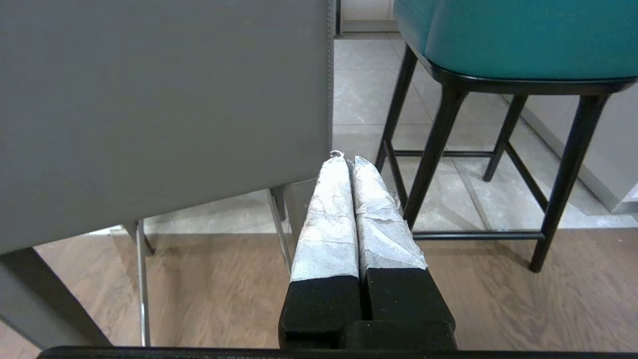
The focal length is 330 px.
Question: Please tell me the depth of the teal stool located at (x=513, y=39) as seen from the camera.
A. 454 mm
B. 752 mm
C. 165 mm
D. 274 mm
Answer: A. 454 mm

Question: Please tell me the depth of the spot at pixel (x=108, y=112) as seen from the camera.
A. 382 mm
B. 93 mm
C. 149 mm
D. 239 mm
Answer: D. 239 mm

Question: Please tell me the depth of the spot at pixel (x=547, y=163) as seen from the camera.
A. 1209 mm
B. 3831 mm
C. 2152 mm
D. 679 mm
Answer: A. 1209 mm

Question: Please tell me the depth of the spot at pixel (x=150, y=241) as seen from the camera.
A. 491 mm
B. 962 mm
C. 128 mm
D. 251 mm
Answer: B. 962 mm

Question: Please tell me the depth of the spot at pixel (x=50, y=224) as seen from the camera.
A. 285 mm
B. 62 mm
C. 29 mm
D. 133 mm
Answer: A. 285 mm

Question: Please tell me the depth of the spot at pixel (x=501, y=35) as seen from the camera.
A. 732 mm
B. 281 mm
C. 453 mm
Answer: C. 453 mm

